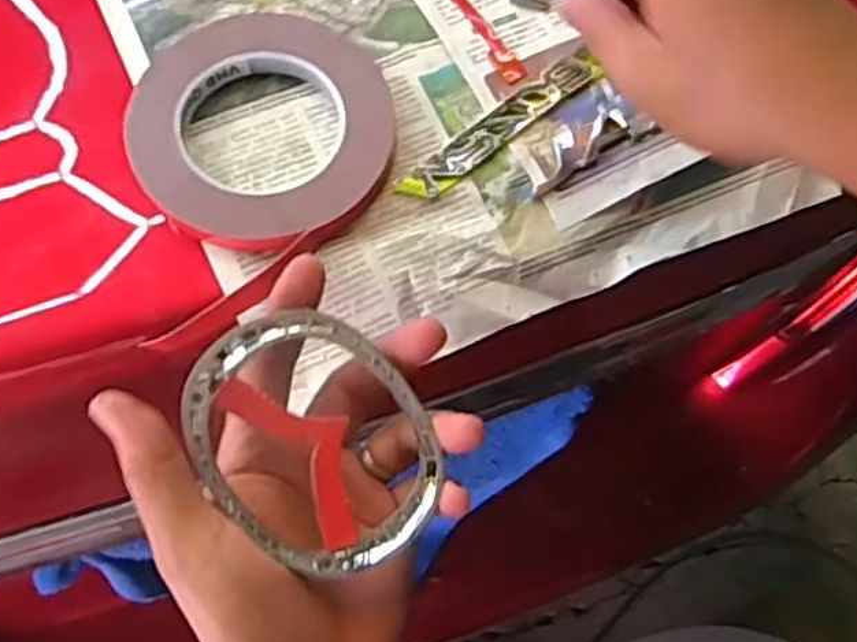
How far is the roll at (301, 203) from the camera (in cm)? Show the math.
Edge pixels: (123, 131), (397, 131)
Physical size ≈ 13.2 cm
Size in pixels = 397 - 123 = 274 px
Focal length ≈ 840 px
Distance = focal length × physical size / size in pixels = 840 × 13.2 / 274 = 40.5 cm
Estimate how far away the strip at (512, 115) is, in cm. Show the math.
Edge pixels: (405, 196), (593, 59)
Physical size ≈ 11.6 cm
Size in pixels = √((593 - 405)² + (196 - 59)²) = 233 px
Distance = focal length × physical size / size in pixels = 840 × 11.6 / 233 = 41.8 cm
